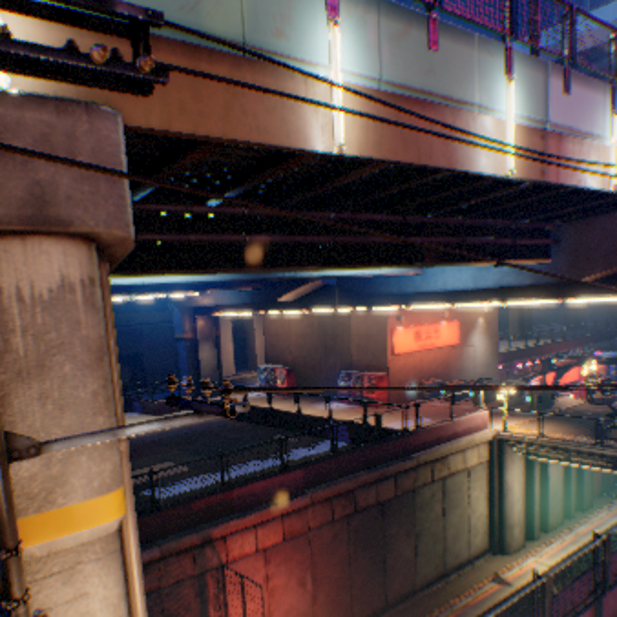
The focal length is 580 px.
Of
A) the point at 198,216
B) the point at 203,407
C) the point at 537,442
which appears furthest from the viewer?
the point at 537,442

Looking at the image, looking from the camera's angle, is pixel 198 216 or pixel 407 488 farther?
pixel 407 488

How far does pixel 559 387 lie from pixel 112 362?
5583mm

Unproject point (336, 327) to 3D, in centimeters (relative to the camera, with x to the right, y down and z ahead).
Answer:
(173, 149, 3887)

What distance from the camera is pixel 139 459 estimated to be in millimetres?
26180

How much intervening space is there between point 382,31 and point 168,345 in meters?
45.8

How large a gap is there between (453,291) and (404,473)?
8.21 m

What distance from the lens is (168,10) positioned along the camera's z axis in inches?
308

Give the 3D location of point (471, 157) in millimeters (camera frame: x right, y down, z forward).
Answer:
(3151, -2841, 12306)

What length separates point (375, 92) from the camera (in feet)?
34.2

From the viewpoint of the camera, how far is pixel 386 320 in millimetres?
35754

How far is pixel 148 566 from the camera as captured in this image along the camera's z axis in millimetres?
15983

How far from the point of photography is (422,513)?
2474 centimetres

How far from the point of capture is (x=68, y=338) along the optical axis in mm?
5988

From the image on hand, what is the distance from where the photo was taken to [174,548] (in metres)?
16.4

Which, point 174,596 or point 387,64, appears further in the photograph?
point 174,596

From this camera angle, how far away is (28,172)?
18.9 ft

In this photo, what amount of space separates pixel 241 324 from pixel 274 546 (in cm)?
4432

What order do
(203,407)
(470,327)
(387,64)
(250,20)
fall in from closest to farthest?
(203,407)
(250,20)
(387,64)
(470,327)

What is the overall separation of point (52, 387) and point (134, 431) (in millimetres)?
1698

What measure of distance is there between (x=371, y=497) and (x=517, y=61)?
15630 mm

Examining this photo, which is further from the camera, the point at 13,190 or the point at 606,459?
the point at 606,459

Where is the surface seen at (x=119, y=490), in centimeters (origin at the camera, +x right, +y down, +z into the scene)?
(-219, 210, 636)
